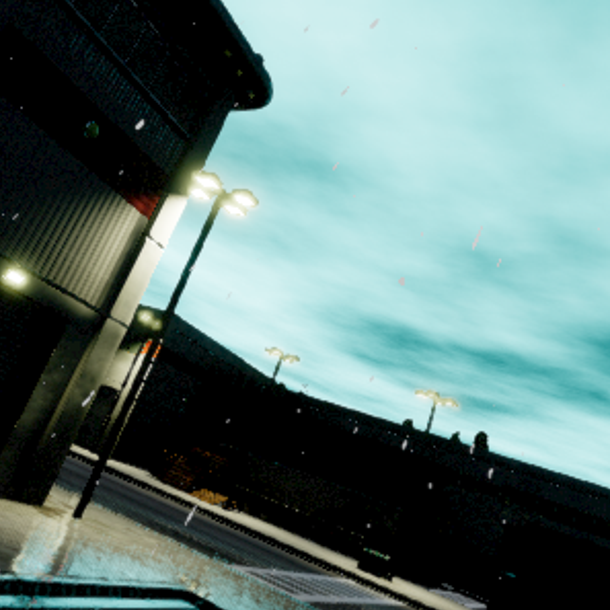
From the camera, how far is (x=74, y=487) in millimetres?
27908

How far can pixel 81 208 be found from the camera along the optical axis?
17187 millimetres

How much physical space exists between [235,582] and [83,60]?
13940 millimetres

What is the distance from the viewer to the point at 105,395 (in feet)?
172

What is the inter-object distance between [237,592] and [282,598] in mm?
2145

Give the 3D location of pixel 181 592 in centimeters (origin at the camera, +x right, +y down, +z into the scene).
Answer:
(-256, 571, 1518)

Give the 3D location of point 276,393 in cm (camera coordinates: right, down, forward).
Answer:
(-292, 807, 6901)

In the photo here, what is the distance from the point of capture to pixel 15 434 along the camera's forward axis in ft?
56.8

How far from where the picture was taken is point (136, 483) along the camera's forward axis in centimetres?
4045

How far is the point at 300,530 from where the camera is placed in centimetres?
5360

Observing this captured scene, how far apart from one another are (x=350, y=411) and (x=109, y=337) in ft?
165

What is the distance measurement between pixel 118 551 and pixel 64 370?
4.66m

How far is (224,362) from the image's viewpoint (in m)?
60.2

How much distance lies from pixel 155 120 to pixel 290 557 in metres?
22.9

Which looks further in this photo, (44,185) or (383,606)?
(383,606)

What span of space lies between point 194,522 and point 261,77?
2093 centimetres

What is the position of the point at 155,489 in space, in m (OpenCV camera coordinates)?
(-8.49, 9.89, 40.23)

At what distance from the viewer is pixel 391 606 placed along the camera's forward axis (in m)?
29.8

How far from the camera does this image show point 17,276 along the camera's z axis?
52.0 feet
